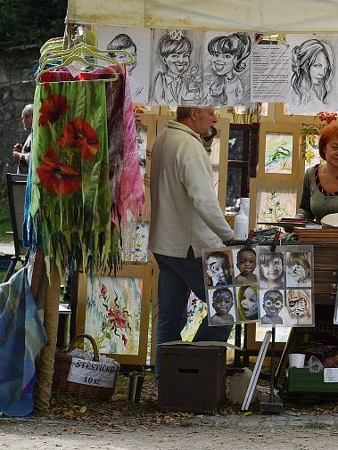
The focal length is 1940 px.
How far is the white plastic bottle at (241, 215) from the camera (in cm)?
1102.3
